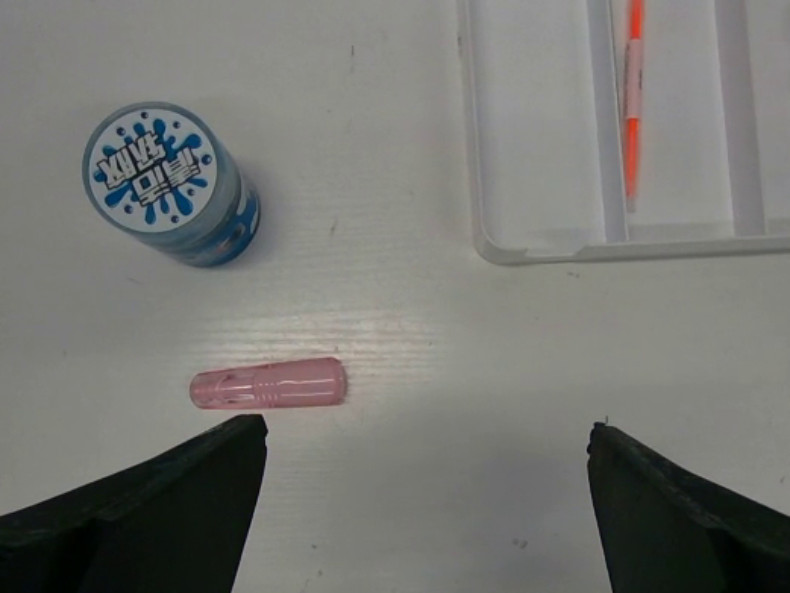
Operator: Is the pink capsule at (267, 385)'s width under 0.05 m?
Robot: yes
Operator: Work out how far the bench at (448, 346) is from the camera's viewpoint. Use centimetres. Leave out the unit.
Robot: 34.7
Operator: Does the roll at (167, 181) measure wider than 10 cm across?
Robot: no
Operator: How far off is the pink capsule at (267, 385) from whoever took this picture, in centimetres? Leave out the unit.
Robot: 33.1
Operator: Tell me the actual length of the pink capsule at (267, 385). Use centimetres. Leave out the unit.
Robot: 8.7
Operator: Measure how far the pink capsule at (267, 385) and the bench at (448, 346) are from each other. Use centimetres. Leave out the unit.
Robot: 10.4
